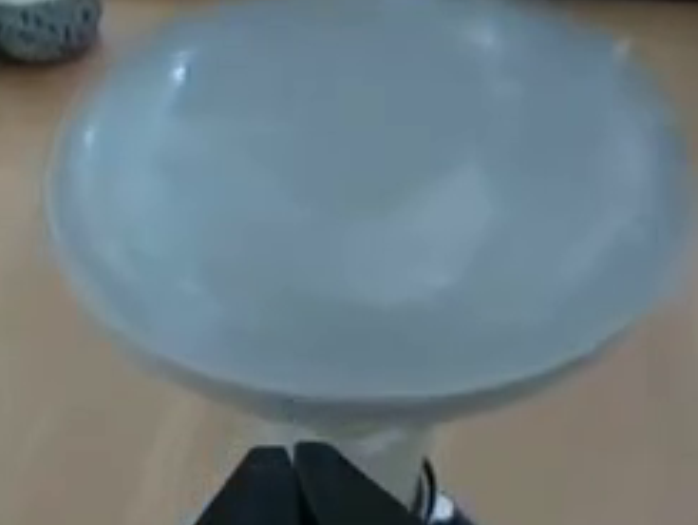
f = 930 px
How far off is the small whitish disc at x=38, y=1 from whoever took this picture (cm)? No need to be exact. 43 centimetres
Between point x=437, y=295 and point x=571, y=12, what's closest to the camera? point x=437, y=295
I want to know how far point x=269, y=340 is from the camera. Measure in cm. No need to be exact. 11 centimetres
Depth estimate for point x=625, y=158, please. Measure in cm. No need to be exact. 13 centimetres
